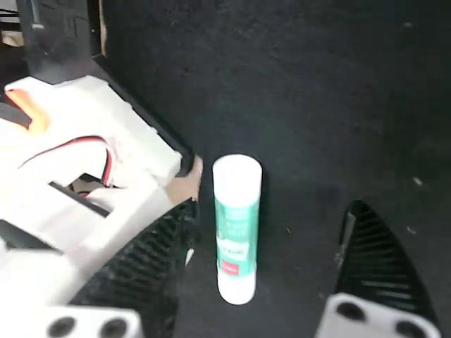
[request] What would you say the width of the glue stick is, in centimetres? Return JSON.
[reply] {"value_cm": 2.0}
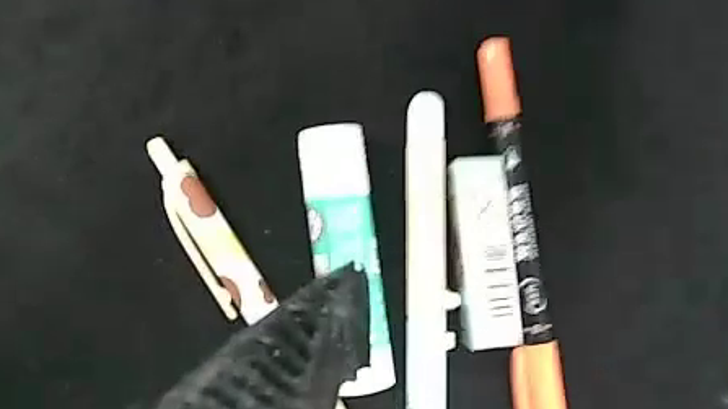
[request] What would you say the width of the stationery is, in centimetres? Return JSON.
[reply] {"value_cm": 1.7}
